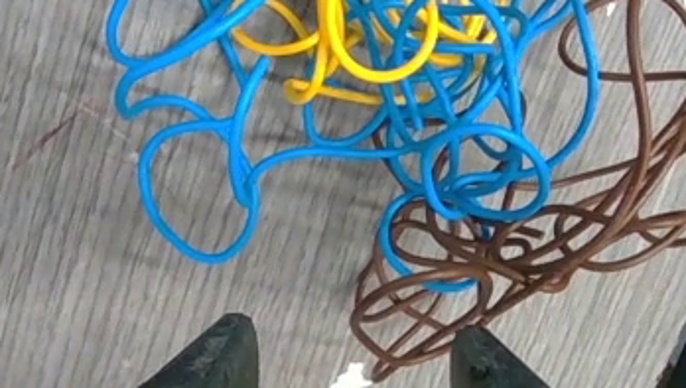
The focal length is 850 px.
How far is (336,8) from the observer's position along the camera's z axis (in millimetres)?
170

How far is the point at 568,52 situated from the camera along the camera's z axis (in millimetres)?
211

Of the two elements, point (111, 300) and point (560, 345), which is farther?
point (560, 345)

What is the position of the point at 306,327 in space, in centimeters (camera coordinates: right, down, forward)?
(-0.9, 3.3, 20.7)

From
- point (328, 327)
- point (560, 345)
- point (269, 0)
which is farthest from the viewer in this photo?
point (560, 345)

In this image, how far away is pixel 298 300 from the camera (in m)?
0.20

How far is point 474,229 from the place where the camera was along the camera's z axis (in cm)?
19.7

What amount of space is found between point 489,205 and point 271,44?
6.4 centimetres

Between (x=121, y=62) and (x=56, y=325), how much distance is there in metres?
0.06

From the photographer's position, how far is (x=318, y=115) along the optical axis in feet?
0.63

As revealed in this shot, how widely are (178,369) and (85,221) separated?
0.242 feet

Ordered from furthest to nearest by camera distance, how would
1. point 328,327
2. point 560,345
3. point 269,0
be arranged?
point 560,345
point 328,327
point 269,0

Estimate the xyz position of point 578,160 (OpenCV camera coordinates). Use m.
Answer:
(0.061, -0.009, 0.220)

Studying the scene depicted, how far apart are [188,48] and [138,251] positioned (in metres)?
0.05

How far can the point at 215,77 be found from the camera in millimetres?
183

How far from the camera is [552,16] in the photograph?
203 mm

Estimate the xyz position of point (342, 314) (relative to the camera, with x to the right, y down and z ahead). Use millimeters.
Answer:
(0, 30, 209)

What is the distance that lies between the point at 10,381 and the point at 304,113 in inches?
3.42

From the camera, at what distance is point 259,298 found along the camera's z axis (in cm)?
20.1

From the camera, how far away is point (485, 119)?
20.0cm

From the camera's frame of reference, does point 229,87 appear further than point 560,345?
No

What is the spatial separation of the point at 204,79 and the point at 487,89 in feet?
0.20
